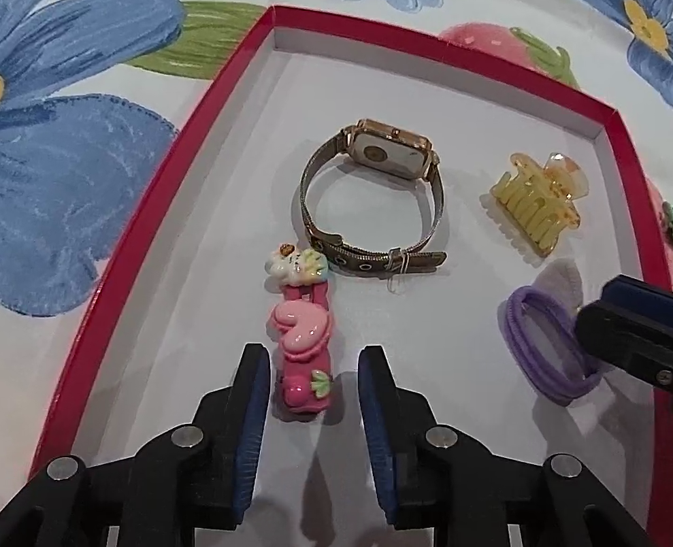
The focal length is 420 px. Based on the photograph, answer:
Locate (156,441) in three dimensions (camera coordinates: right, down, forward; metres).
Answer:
(-0.035, 0.034, 0.074)

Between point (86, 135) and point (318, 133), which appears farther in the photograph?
point (318, 133)

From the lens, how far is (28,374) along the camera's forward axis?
10.7 cm

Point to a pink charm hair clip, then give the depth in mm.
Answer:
(302, 335), 129 mm

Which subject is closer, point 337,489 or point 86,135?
point 337,489

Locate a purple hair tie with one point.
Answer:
(544,342)

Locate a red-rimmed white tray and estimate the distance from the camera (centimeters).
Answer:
(169, 186), 13.8 centimeters

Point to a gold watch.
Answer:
(373,199)

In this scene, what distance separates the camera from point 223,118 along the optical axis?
0.17 meters

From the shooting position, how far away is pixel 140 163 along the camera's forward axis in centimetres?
14.9

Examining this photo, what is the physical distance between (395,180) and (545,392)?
0.350 ft

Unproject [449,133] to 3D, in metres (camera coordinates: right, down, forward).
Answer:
(0.057, -0.069, 0.196)

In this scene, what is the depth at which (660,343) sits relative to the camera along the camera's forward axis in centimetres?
9.9

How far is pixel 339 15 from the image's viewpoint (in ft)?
0.63

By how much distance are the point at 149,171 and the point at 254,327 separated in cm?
7.5

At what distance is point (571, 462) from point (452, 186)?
0.447ft

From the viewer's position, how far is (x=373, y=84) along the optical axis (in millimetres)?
202

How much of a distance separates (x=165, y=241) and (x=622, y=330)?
156mm

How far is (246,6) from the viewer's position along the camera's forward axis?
203mm

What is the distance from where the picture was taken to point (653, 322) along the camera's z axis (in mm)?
105

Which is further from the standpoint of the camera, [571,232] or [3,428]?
[571,232]
